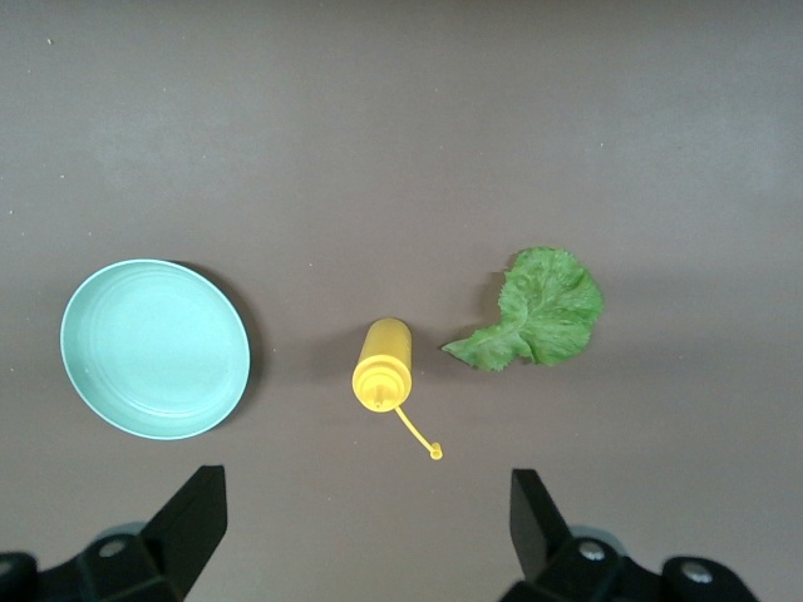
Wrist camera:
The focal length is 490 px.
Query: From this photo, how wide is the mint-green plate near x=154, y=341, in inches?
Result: Looks like 8 in.
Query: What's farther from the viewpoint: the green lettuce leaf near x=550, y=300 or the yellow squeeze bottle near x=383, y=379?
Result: My answer is the green lettuce leaf.
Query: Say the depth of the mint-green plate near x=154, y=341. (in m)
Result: 0.52 m from the camera.
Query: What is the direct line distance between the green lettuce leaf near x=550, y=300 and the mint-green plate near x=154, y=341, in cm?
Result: They're about 42 cm apart.
